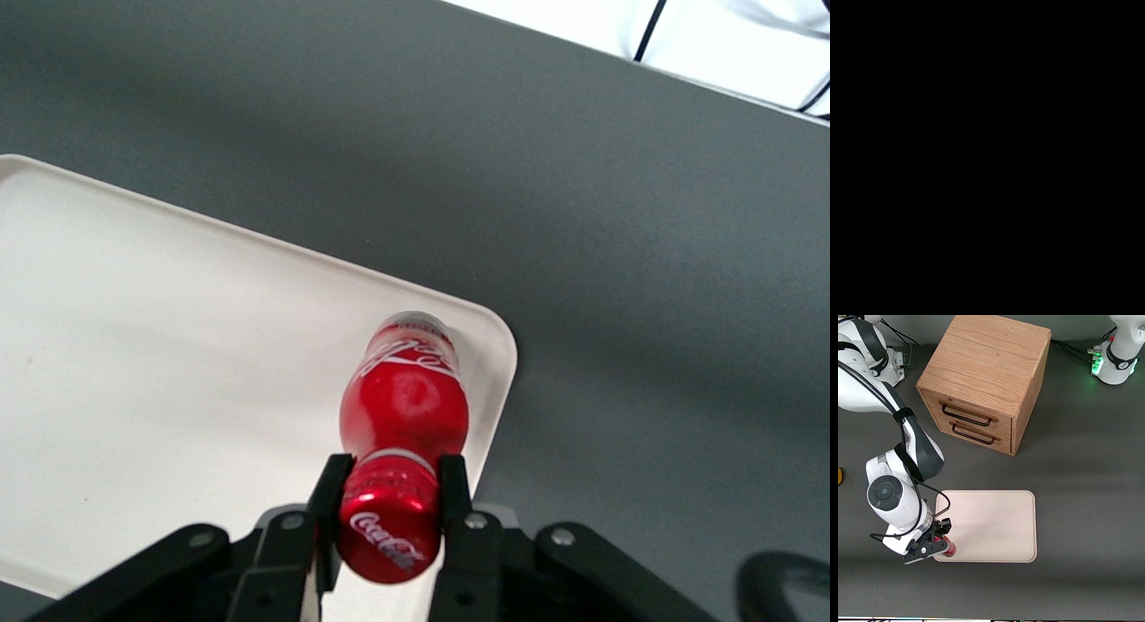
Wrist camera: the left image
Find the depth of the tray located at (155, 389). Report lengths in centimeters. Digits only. 33.7
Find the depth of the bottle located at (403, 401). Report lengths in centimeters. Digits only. 16.9
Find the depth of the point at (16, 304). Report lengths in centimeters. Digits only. 33.8
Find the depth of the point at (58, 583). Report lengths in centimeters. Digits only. 33.5
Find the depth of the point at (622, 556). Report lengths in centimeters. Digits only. 9.5
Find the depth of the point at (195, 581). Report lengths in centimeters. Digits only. 9.7
